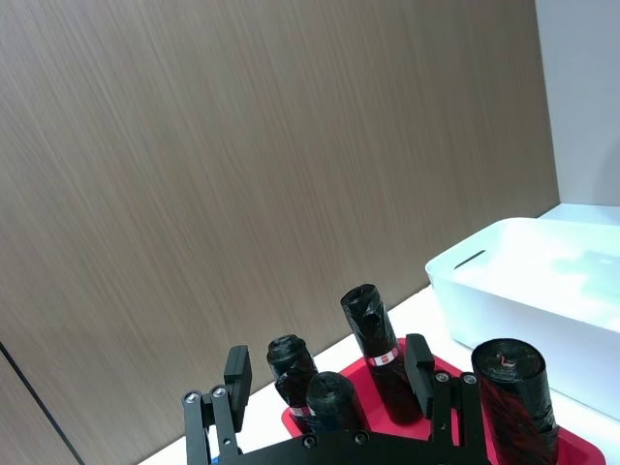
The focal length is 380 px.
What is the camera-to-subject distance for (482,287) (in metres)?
0.585

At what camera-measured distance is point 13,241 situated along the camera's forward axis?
1.385 ft

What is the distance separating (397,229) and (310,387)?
1.361ft

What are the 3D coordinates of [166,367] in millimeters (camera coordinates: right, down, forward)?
(-198, 189, 515)

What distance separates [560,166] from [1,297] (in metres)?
0.994

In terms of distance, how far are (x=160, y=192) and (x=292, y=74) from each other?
0.246 metres

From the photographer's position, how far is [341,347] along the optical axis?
2.040ft

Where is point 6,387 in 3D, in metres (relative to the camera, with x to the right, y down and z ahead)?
(-0.351, 0.184, 0.435)

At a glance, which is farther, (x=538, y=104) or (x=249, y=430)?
(x=538, y=104)

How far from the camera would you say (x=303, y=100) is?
0.555 metres

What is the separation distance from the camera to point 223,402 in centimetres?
15.2

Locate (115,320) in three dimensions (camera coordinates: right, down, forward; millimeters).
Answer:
(-248, 116, 479)

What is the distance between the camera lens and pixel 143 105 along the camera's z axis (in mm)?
465

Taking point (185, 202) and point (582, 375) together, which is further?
point (185, 202)

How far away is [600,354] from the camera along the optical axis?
338 mm

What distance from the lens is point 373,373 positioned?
41.9 centimetres

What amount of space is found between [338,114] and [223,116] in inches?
6.99

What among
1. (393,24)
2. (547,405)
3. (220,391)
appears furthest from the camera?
(393,24)

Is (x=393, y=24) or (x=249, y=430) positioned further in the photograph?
(x=393, y=24)

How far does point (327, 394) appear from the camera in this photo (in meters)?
0.282

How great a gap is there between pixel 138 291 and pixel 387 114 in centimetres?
45.6

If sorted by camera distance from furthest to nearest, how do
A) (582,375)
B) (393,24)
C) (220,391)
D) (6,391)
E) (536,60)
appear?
(536,60) → (393,24) → (6,391) → (582,375) → (220,391)

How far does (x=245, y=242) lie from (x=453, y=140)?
1.389 feet
